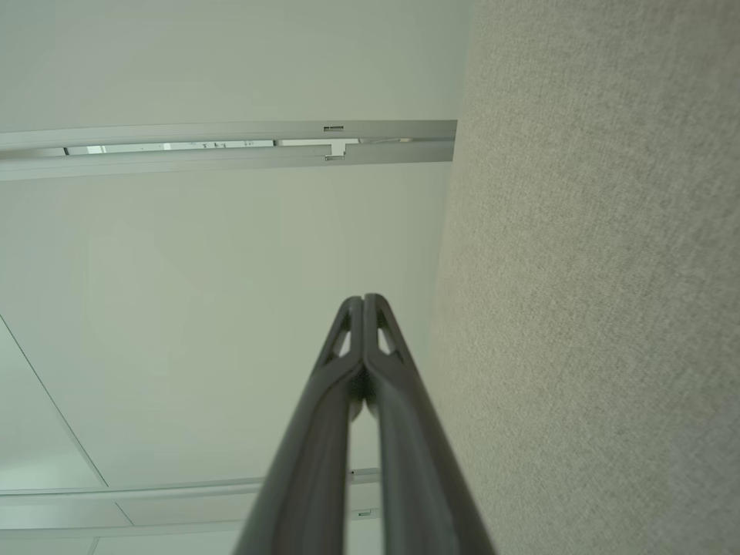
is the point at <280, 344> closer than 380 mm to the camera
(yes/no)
No.

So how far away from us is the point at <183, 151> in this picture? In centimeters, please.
64.1 cm.

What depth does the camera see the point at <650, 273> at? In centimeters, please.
15.2 cm.

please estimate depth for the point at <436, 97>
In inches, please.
26.3 in.

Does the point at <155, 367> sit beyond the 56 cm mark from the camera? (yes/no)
Yes.

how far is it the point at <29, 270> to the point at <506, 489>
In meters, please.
0.907 m.

